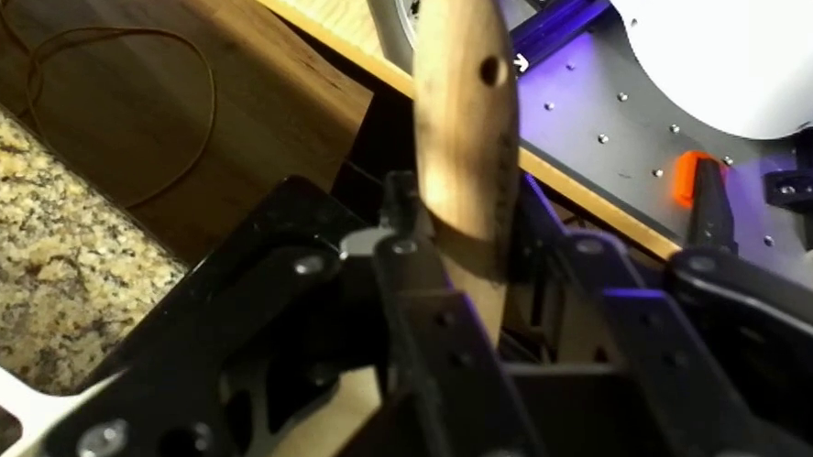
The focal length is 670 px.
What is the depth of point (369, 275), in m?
0.13
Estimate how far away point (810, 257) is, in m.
0.42
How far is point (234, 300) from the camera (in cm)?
11.3
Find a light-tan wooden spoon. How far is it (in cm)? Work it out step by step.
Position in the image: (466, 94)
Endpoints: (415, 157), (518, 151)
Span in the image = sqrt((518 - 415)**2 + (157 - 151)**2) = 103 px
Actual span ~ 2.2 cm
Depth = focal length * actual span / span in the image = 670 * 2.2 / 103 = 14.3 cm
